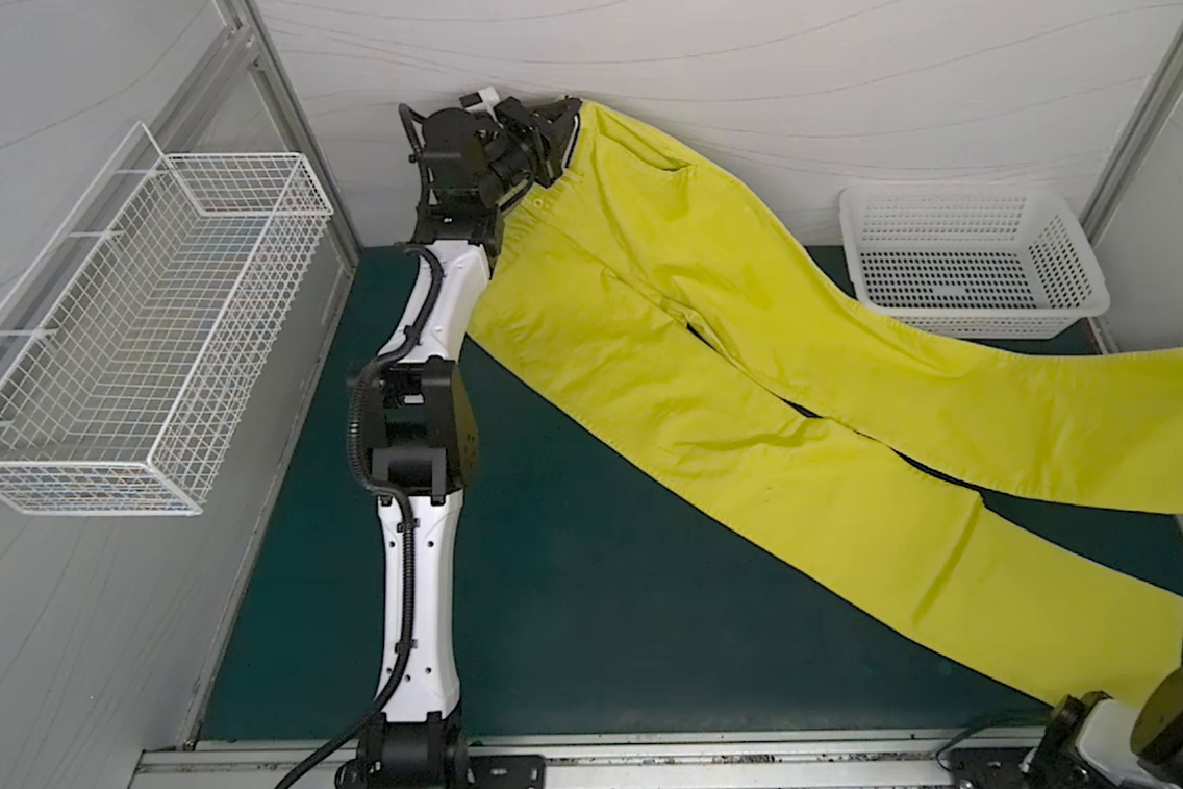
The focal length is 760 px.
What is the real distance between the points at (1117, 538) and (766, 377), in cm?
47.7
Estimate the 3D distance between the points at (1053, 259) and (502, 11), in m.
0.864
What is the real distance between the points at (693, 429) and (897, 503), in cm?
27.9
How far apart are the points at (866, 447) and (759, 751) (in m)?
0.387
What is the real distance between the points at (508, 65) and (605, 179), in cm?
20.7
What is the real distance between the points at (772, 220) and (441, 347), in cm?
49.1
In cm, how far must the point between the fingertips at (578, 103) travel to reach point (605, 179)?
9.9
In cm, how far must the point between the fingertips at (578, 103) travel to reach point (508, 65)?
13.4
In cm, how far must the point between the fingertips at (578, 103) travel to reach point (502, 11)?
15.2
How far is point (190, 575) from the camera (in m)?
0.856
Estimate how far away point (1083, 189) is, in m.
1.192
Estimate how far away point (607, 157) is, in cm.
96.6
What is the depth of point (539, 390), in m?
1.065
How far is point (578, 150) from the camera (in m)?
0.969
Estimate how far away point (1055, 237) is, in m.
1.151
